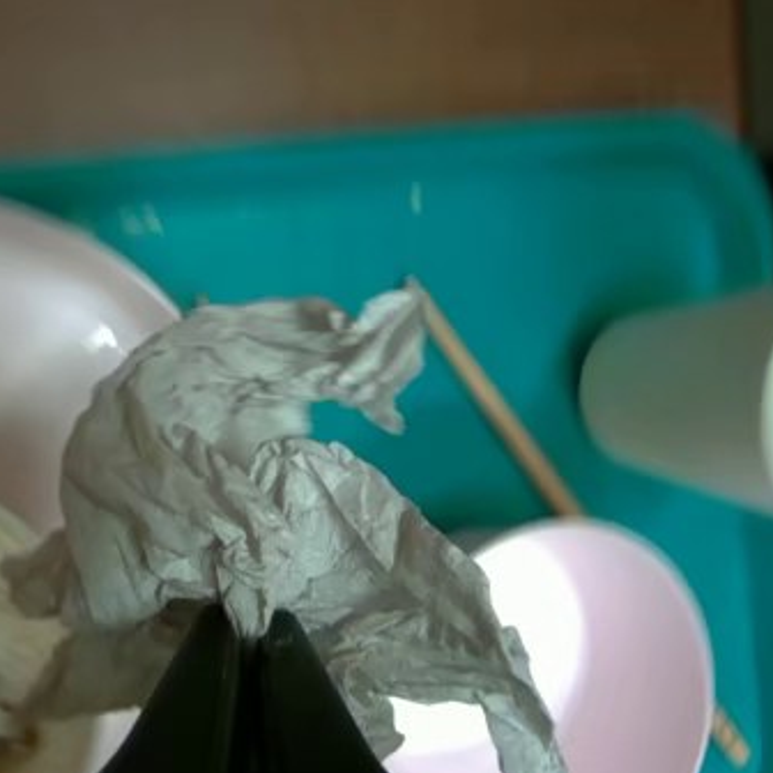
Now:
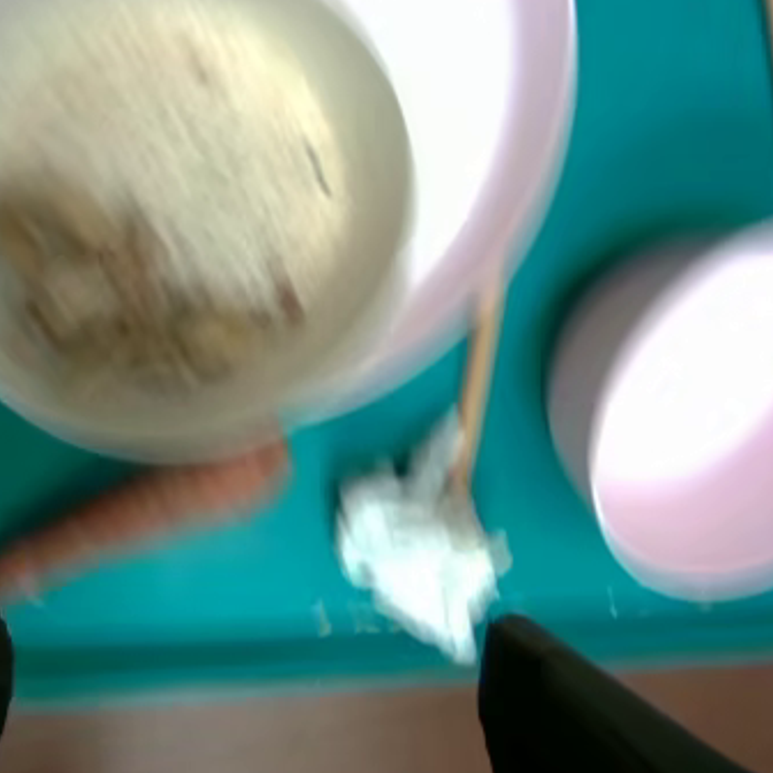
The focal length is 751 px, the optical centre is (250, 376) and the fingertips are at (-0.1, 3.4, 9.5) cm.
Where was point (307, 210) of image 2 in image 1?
[9, 627]
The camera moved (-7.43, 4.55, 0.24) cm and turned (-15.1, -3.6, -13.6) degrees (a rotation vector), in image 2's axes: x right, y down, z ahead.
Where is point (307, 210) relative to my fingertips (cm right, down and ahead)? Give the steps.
Same point in image 1: (9, 627)
Lens distortion: small
With the camera's turn undone = (9, 627) rotated by (15.1, 3.6, 13.6) degrees = (42, 366)
Disparity in x = 42 - 307 = -265 px
Pixels from centre = 42 - 250 = -208 px
Depth = (focal length * move right - pixels from centre * move ahead) / disparity = (751 * (-7.43) - (-208) * 0.24) / (-265) = (-5579.93 - (-49.92)) / (-265) = -5530.01 / (-265) = 20.9 cm
Right of the camera = (x - centre x) * depth / focal length = (307 - 250) * 20.9 / 751 = 1.6 cm
Down from the camera = (y - centre y) * depth / focal length = (210 - 376) * 20.9 / 751 = -4.6 cm
Offset = (right, down, depth) - fingertips = (1.6, -4.6, 20.9) - (-0.1, 3.4, 9.5) = (1.7, -8.0, 11.4) cm
Would the fingertips close on that exact spot? no
